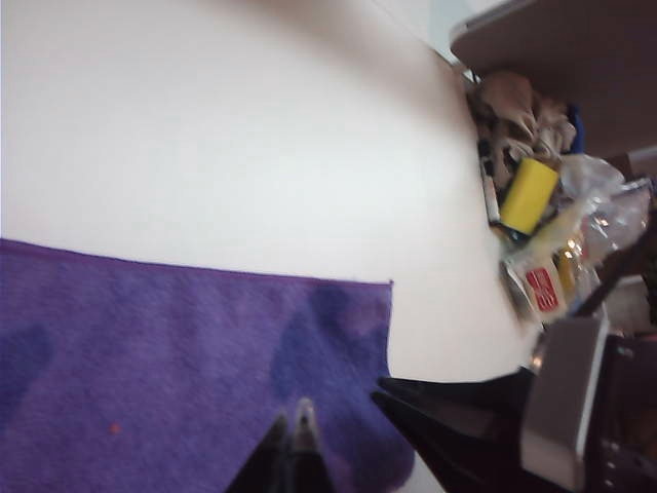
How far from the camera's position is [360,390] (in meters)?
0.331

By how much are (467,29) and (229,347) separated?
1.737 feet

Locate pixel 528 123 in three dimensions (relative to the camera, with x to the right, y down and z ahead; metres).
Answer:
(0.287, -0.186, 0.704)

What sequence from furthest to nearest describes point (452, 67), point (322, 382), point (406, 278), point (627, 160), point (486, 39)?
1. point (627, 160)
2. point (452, 67)
3. point (486, 39)
4. point (406, 278)
5. point (322, 382)

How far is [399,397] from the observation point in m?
0.274

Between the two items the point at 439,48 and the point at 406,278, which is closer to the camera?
the point at 406,278

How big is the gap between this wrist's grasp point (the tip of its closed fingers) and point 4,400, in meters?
0.132

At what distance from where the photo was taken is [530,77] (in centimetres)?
73.3

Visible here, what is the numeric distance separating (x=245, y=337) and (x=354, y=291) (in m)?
0.117

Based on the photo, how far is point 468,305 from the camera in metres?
0.552

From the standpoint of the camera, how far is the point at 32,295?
0.182 meters

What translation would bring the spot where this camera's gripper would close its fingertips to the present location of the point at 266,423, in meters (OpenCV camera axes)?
(-0.030, 0.061, 0.167)

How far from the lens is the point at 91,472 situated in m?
0.185

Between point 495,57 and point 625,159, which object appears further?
point 625,159

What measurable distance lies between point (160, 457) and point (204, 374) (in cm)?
4.2

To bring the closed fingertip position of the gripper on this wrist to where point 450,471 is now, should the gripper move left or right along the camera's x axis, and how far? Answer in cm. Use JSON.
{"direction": "right", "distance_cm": 7.1}

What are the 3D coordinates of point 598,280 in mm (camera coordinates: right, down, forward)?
(440, 56, 787)

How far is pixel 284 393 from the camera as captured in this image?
278mm

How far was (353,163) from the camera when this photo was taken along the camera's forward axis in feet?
1.331

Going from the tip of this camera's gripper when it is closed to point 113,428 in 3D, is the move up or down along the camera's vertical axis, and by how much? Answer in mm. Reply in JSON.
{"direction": "down", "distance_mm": 37}

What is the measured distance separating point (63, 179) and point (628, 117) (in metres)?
1.043

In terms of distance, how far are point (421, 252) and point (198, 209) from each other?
27.7cm

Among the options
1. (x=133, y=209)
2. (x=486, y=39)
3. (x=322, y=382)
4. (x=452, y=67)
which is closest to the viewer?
(x=133, y=209)

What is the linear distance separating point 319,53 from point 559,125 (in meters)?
0.507

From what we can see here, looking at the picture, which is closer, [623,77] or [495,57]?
[495,57]

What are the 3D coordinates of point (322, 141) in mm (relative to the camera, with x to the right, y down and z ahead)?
(-12, -85, 373)

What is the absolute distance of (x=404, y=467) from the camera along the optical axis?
1.135 ft
